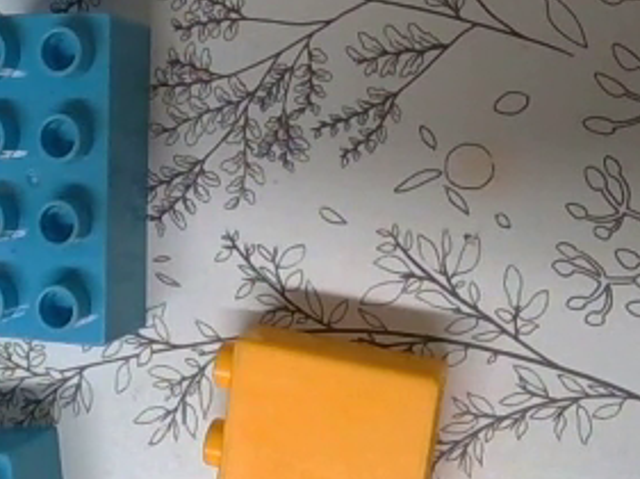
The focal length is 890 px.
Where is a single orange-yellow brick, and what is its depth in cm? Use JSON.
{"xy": [329, 436], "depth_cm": 16.2}
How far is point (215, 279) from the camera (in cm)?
18.3
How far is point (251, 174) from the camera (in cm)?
18.0
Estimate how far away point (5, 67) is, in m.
0.170
